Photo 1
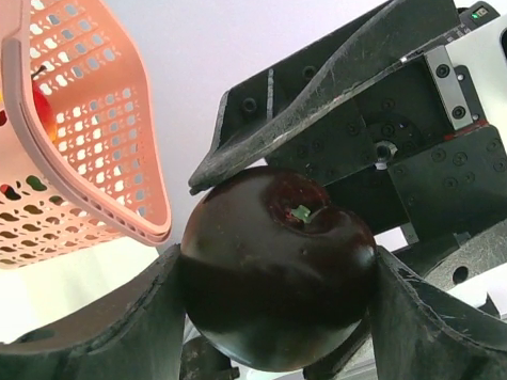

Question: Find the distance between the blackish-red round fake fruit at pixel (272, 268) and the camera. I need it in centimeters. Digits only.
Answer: 10.8

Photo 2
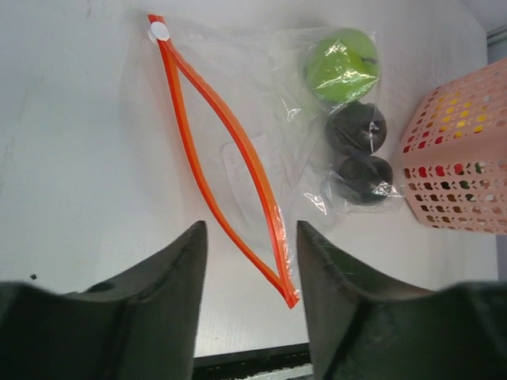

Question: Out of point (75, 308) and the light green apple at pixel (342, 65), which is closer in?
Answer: point (75, 308)

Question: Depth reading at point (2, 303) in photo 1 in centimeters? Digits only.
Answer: 41.9

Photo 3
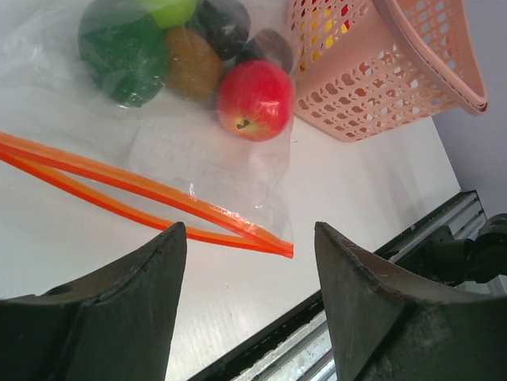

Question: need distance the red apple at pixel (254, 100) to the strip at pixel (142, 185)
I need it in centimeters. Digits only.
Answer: 13.6

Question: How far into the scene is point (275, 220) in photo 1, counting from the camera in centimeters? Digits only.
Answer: 11.5

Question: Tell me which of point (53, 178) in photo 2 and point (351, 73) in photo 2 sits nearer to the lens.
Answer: point (53, 178) in photo 2

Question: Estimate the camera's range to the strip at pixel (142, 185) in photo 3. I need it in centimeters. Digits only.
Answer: 20.3

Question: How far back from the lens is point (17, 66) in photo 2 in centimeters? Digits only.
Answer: 20.5

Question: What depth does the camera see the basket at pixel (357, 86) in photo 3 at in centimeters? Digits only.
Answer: 33.3

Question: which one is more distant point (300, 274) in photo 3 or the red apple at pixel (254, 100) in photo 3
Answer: point (300, 274) in photo 3

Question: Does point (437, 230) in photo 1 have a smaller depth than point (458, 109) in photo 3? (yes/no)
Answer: yes

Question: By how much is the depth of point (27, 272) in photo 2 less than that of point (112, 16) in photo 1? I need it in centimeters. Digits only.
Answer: 31.3

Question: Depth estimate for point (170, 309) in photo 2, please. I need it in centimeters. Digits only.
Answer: 8.3

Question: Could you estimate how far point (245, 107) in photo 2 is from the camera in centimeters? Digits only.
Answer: 31.3

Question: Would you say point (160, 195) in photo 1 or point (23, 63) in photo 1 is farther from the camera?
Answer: point (160, 195) in photo 1

